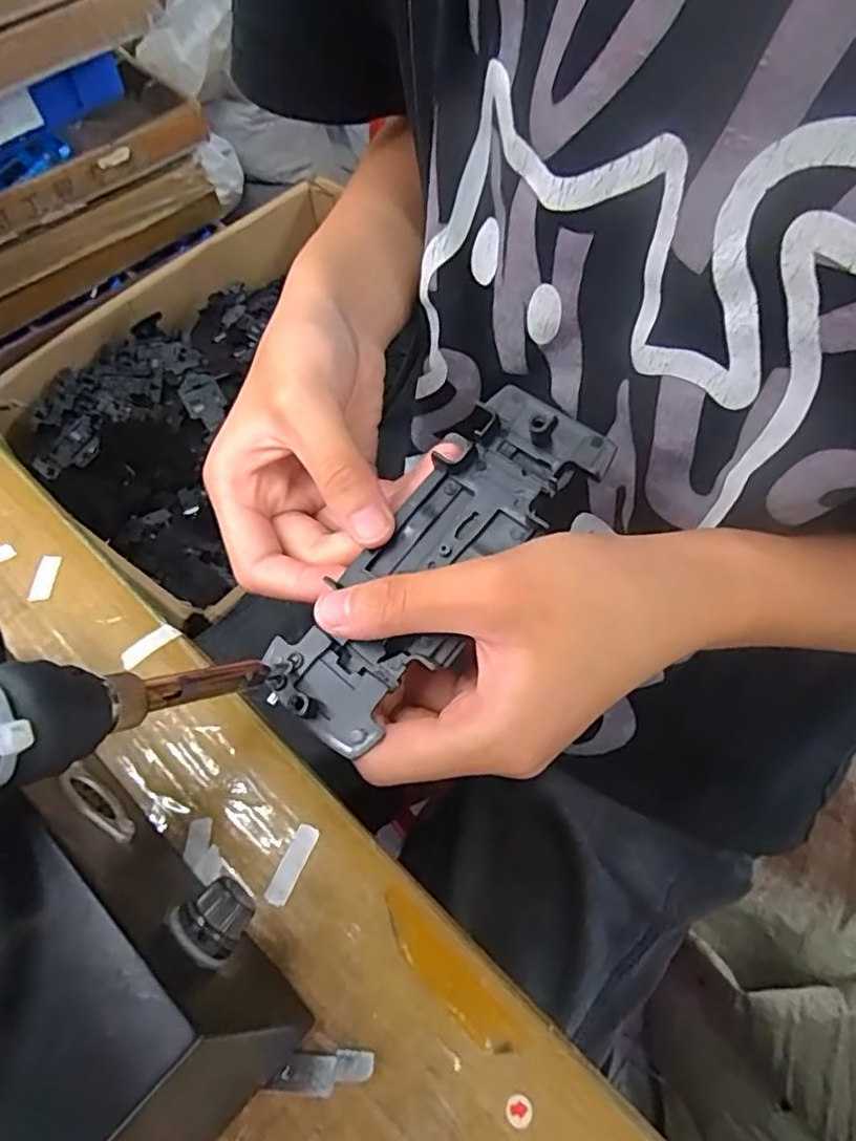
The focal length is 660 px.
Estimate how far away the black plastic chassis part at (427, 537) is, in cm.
20.7
